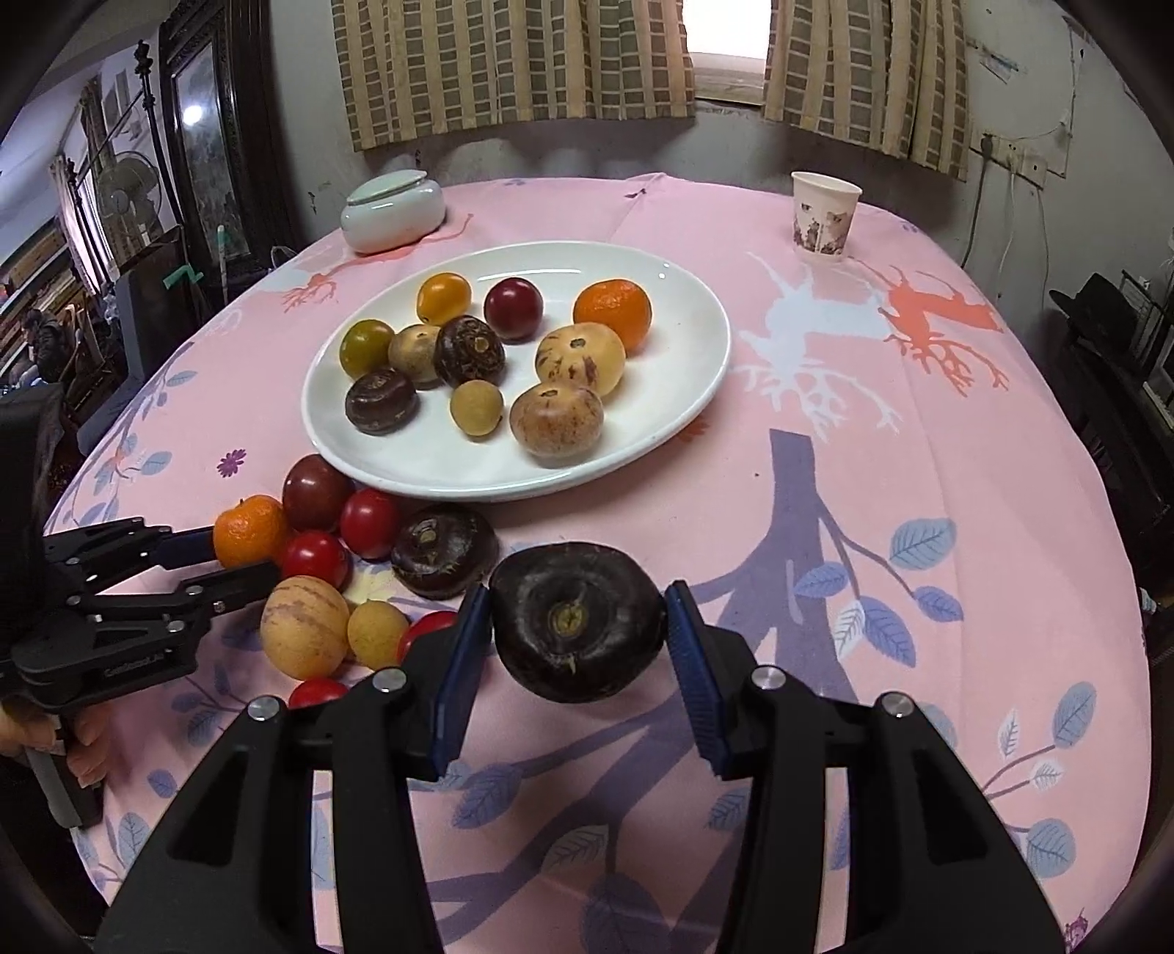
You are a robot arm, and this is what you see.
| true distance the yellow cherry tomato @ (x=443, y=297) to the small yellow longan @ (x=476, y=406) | 12 cm. |
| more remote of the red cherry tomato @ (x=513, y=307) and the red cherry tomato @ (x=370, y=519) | The red cherry tomato @ (x=513, y=307). |
